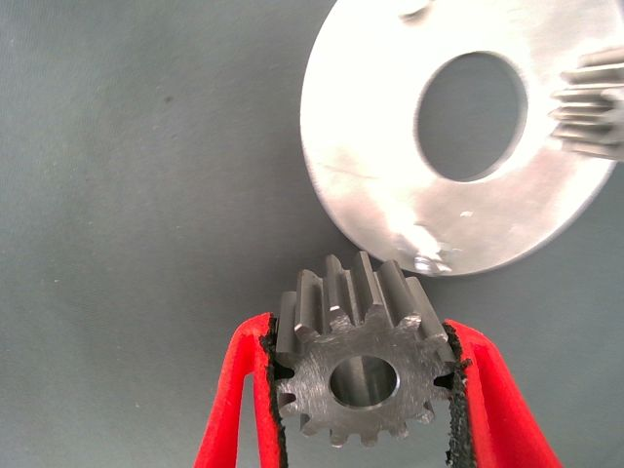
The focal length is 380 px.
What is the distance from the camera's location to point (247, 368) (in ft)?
0.26

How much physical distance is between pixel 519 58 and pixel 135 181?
15.4 centimetres

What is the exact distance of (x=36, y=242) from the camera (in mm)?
150

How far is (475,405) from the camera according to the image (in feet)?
0.24

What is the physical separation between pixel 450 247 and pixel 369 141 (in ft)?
0.19

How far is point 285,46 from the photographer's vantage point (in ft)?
0.45

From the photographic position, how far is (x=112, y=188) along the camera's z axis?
146mm

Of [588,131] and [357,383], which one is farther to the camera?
[588,131]

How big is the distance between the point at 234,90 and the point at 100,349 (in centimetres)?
12.8

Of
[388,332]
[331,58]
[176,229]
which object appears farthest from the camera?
[176,229]

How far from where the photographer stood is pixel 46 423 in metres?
0.18

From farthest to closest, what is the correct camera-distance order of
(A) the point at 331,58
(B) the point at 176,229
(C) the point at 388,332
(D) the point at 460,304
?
(D) the point at 460,304
(B) the point at 176,229
(A) the point at 331,58
(C) the point at 388,332

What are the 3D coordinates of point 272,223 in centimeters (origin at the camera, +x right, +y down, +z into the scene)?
(-1.9, -0.6, 15.9)

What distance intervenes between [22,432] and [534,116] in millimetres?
270

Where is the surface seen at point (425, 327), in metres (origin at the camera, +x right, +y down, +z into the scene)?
(0.023, 0.020, 0.083)

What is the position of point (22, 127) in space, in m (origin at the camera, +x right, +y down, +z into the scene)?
(-0.107, -0.040, 0.135)

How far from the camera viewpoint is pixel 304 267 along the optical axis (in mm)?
168

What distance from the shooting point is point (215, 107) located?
0.463 feet

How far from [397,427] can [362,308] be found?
0.03 m

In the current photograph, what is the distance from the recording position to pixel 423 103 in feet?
0.49

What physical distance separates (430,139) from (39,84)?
5.73 inches

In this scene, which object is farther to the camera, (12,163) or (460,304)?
(460,304)

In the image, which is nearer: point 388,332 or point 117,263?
point 388,332
